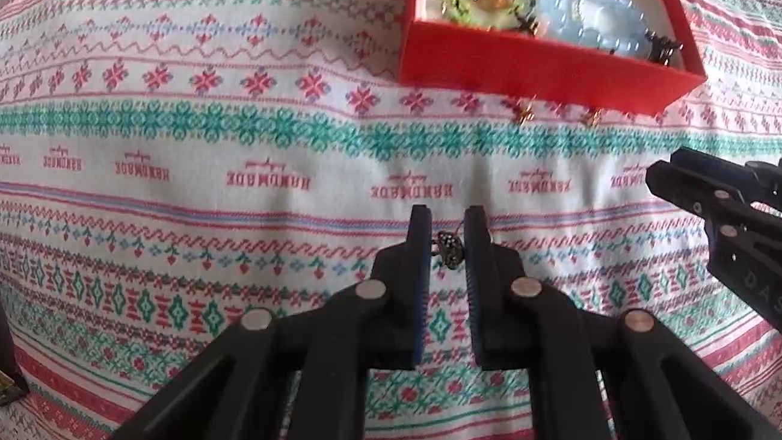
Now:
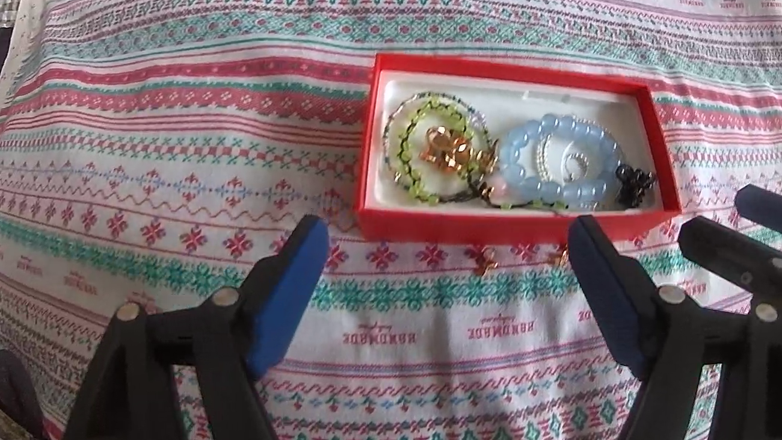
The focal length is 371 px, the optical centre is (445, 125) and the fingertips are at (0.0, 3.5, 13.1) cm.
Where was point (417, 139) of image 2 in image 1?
out of view
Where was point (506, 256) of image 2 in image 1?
[540, 110]
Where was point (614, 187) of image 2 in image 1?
[645, 47]
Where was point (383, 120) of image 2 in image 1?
out of view
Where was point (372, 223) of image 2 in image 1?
[415, 53]
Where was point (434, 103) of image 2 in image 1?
out of view
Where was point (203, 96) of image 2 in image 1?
out of view
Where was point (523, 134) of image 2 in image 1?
out of view
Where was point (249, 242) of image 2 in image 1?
[271, 80]
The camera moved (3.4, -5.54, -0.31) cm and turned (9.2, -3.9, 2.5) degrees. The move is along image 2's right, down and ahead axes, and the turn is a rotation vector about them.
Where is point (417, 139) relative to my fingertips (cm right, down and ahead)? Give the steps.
In image 1: out of view, so can't triangulate
Estimated depth ≈ 19.8 cm
Right of the camera = (x − centre x) × depth ÷ focal length = (417 − 445) × 19.8 ÷ 371 = -1.5 cm
Down from the camera = (y − centre y) × depth ÷ focal length = (139 − 125) × 19.8 ÷ 371 = 0.7 cm
Offset = (right, down, depth) − fingertips = (-1.5, 0.7, 19.8) − (0.0, 3.5, 13.1) = (-1.5, -2.8, 6.7) cm
Between the fingers? no
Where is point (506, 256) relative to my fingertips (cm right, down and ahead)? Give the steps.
In image 1: (540, 110)
Lens distortion: too large to triangulate
Estimated depth ≈ 20.8 cm
Right of the camera ≈ 3.6 cm
Down from the camera ≈ 7.7 cm
Offset = (right, down, depth) − fingertips = (3.6, 7.7, 20.8) − (0.0, 3.5, 13.1) = (3.6, 4.2, 7.7) cm
Between the fingers? no
